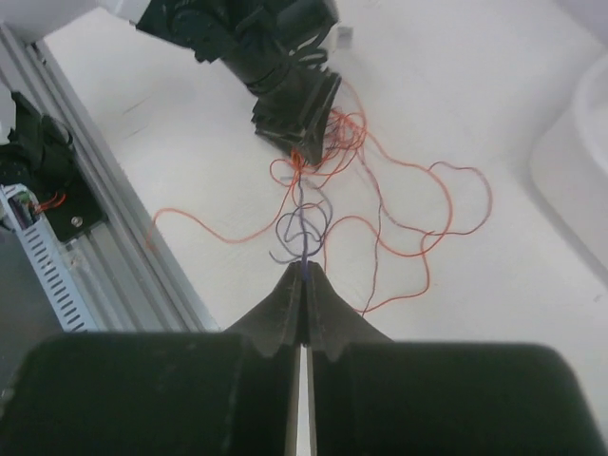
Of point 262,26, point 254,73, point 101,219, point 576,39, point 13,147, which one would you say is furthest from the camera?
point 576,39

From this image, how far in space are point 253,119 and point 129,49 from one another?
303 millimetres

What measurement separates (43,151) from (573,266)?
26.76 inches

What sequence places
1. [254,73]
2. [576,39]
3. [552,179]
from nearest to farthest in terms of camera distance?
[254,73], [552,179], [576,39]

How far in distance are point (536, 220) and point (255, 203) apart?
37.8 centimetres

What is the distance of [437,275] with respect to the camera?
1.557 feet

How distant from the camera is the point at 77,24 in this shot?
0.611 metres

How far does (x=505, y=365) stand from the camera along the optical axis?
0.031m

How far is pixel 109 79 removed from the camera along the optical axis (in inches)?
22.71

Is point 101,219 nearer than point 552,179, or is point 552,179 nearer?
point 552,179

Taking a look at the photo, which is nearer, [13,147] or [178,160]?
[13,147]

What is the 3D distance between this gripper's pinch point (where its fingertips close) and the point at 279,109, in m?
0.320

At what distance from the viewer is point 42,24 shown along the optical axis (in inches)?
24.89

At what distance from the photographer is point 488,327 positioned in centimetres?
45.5

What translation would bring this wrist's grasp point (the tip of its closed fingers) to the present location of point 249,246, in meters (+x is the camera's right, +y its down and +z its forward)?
(-0.073, 0.001, 0.345)

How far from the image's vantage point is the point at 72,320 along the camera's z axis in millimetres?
476

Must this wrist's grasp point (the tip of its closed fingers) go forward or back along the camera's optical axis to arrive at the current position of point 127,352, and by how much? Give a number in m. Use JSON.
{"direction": "back", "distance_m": 0.117}

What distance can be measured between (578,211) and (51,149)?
66.6cm

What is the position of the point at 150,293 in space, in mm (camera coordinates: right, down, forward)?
(-202, 79, 482)

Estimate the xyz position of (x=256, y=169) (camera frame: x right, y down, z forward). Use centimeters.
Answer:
(-7.0, -9.0, 52.5)

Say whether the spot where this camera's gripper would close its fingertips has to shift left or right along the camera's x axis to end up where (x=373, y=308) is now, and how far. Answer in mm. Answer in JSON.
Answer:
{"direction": "right", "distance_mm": 88}

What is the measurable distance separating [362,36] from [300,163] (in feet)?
0.799

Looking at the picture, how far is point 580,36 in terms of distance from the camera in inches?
22.26

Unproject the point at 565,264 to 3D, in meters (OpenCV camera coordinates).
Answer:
(0.335, 0.041, 0.472)

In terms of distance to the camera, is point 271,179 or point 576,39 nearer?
point 271,179

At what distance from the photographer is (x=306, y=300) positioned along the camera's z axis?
0.104 meters

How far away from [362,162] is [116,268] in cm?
36.5
